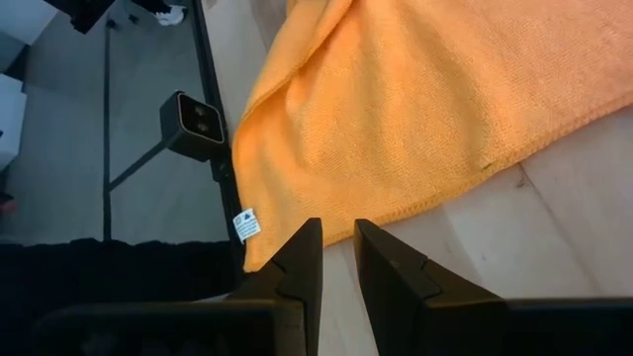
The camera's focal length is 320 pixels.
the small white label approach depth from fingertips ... 12.9 centimetres
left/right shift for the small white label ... left: 6.6 centimetres
